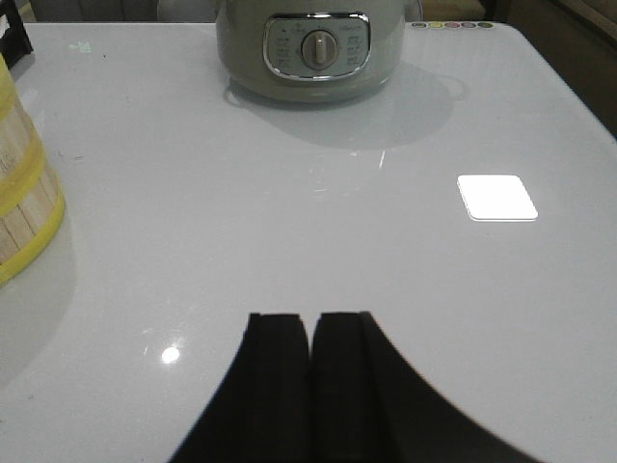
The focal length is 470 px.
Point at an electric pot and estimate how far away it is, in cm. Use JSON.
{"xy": [301, 50], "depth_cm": 52.8}
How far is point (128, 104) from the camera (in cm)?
61.1
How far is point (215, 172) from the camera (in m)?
0.504
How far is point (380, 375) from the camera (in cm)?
9.1
